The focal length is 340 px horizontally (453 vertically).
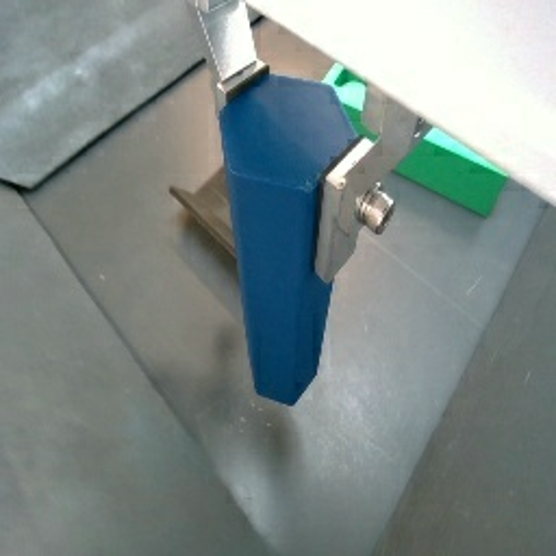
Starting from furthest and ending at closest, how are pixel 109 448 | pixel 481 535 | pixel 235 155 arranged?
1. pixel 109 448
2. pixel 481 535
3. pixel 235 155

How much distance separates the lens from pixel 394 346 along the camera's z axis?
0.331 metres

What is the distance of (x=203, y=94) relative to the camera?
20.43 inches

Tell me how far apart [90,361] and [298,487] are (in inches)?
7.77

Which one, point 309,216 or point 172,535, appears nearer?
point 309,216

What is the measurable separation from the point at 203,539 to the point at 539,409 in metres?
0.251

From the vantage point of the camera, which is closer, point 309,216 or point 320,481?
point 309,216

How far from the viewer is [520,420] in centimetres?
24.7

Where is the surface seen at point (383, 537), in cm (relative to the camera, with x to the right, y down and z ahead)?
(8.6, 15.1, 26.0)

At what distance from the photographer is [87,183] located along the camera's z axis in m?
0.447

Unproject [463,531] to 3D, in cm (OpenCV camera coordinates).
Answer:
(12.7, 12.6, 22.3)

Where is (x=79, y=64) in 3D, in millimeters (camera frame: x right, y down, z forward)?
(-269, -225, 470)

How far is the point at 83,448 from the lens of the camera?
238mm

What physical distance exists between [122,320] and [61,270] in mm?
82

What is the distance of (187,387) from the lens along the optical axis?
0.323 metres

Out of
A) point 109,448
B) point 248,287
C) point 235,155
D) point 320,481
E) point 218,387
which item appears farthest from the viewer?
point 218,387

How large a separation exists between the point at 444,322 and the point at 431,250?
6.8 cm

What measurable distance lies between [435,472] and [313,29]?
0.266m

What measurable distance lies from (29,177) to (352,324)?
435mm

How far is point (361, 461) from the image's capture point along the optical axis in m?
0.288

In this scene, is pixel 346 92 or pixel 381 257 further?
pixel 346 92

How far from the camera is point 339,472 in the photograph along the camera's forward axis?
28.5cm

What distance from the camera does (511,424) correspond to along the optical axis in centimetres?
24.8
